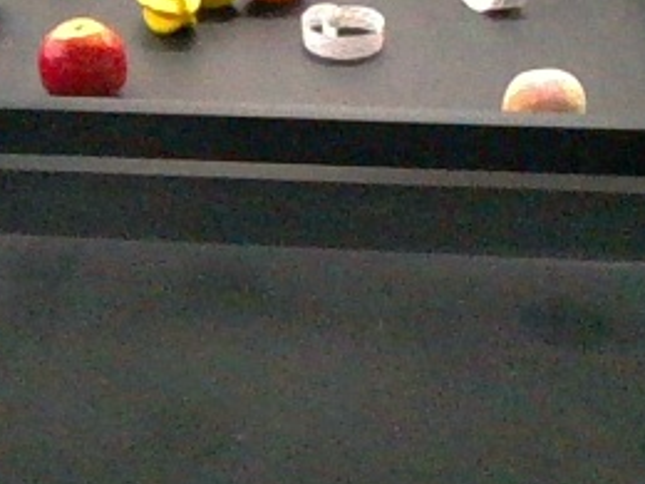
Ranking the spot at 365,378 and the spot at 50,107 by distance from the camera, which comes out farther?
Answer: The spot at 50,107.
Ranking the spot at 105,58 and the spot at 48,16 by distance from the camera, which comes out farther?
Answer: The spot at 48,16.
Give the depth of the spot at 641,452 relative to the camera. Report lengths in cm.
Answer: 66.4 cm.
What's the range from the camera to the spot at 370,341 in cm?
Answer: 74.3 cm.
Let me know the depth of the spot at 271,435. Report lengths in cm.
Answer: 67.4 cm.
